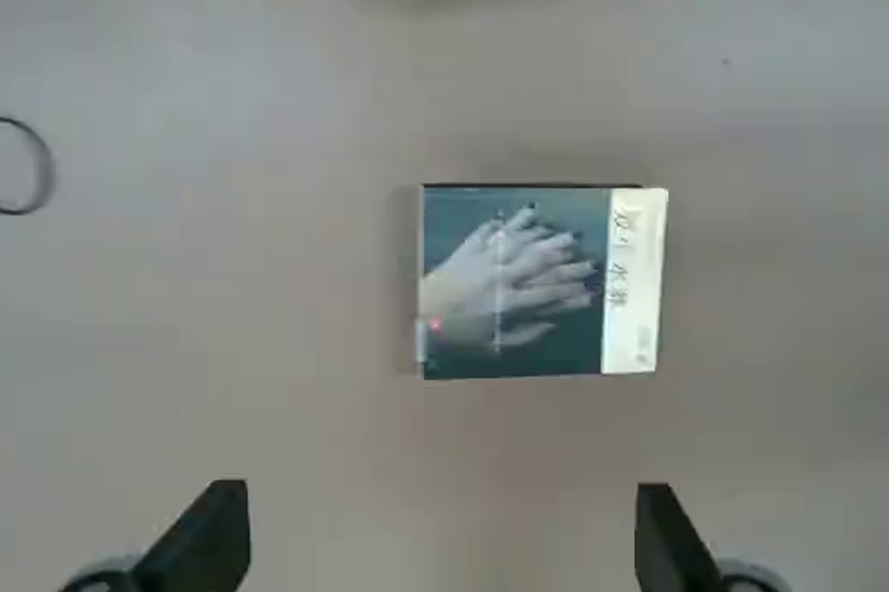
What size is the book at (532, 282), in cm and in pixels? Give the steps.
True size ≈ 20.9 cm
Opposite edges: (419, 282), (660, 282)
Size in the image = 660 − 419 = 241 px
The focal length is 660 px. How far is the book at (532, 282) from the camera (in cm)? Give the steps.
Depth = focal length × true size ÷ size in the image = 660 × 20.9 ÷ 241 = 57.2 cm
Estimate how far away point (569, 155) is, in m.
0.557
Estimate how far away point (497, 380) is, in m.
0.600
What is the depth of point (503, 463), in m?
0.619
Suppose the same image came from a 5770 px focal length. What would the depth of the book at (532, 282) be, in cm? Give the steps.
Depth = focal length × true size ÷ size in the image = 5770 × 20.9 ÷ 241 = 500.4 cm
